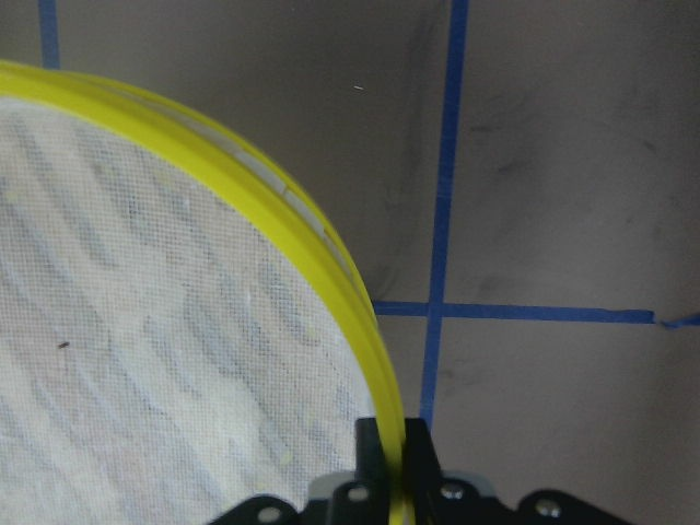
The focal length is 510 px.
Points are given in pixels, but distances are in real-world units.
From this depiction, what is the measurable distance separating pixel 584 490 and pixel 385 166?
28.9 centimetres

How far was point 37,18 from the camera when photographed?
11.58 inches

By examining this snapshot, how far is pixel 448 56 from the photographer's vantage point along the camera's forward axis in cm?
30.5

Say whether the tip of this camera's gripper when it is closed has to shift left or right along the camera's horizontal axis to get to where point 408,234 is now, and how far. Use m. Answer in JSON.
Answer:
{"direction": "right", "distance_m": 0.023}

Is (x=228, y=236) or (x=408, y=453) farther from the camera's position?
(x=228, y=236)

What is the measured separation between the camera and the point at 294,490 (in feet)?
0.618

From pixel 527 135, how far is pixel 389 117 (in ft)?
0.288

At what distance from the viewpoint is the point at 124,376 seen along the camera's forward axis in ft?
0.605

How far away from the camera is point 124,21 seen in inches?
11.65

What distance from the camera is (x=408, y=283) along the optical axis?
0.339 metres

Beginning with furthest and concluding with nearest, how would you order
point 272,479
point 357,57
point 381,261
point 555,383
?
point 555,383, point 381,261, point 357,57, point 272,479

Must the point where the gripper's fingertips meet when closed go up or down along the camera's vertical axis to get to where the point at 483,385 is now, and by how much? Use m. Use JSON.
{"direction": "down", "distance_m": 0.030}

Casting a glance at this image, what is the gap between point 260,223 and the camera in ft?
0.423

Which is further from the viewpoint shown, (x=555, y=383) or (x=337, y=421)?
(x=555, y=383)

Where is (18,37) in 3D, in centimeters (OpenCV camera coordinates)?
(-20.0, -13.1, 29.6)

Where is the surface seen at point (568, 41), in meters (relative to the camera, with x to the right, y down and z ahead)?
(0.128, -0.132, 0.305)

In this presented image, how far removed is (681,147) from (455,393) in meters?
0.220

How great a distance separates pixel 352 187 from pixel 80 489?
214 millimetres

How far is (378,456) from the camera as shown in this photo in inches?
5.24

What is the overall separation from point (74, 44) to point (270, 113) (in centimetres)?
12.1

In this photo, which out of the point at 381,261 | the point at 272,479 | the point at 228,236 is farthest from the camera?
the point at 381,261

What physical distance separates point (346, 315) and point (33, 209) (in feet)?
0.358

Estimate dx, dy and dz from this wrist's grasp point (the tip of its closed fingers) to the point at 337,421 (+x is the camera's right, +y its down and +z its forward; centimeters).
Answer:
(-1.8, -0.2, 2.0)

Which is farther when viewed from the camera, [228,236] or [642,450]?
[642,450]

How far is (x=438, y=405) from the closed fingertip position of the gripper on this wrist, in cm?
21.3

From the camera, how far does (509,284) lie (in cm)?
34.2

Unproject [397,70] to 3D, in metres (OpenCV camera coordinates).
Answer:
(0.025, -0.114, 0.307)
